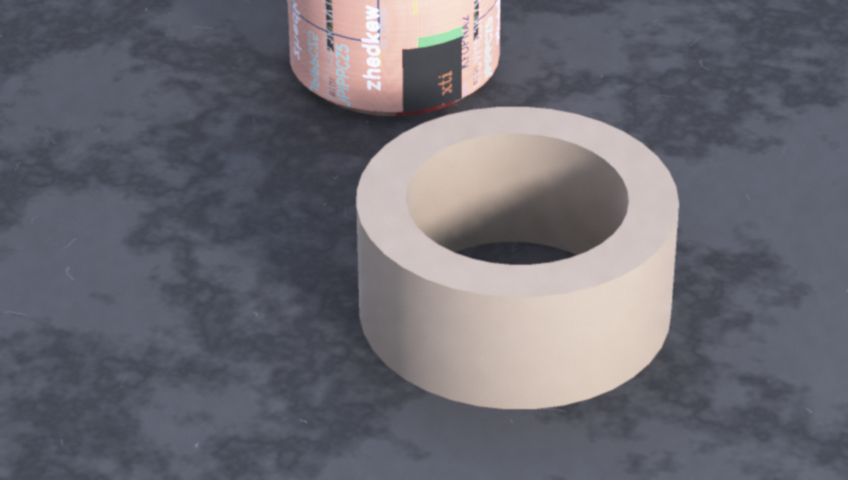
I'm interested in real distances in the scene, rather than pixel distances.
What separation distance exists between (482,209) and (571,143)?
45 mm

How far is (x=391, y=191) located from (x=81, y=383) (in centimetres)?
12.4

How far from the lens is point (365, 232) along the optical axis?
803mm

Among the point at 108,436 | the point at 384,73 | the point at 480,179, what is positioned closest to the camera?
the point at 108,436

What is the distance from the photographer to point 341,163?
3.007 ft

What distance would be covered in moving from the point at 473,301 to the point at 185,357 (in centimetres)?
11.1

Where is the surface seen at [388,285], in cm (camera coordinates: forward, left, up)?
(79.8, 1.2, -1.5)

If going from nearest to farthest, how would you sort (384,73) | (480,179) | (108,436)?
1. (108,436)
2. (480,179)
3. (384,73)

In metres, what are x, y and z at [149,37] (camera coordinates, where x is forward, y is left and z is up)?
(0.989, 0.113, 0.083)

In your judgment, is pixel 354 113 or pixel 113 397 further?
pixel 354 113

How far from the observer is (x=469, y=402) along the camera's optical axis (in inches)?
31.67

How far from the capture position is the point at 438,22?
91.3 cm

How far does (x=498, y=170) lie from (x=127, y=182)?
0.148 meters

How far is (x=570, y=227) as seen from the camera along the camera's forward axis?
0.865 meters

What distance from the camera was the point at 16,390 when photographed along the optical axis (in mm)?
812

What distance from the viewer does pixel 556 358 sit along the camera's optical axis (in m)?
0.791

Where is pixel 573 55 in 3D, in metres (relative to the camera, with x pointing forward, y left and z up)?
(0.976, -0.061, 0.075)

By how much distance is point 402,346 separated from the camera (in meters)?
0.807

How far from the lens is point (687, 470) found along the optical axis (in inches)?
30.64

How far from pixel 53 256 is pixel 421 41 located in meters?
0.163

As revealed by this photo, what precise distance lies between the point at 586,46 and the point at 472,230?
0.144 m

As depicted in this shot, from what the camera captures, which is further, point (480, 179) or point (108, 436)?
point (480, 179)
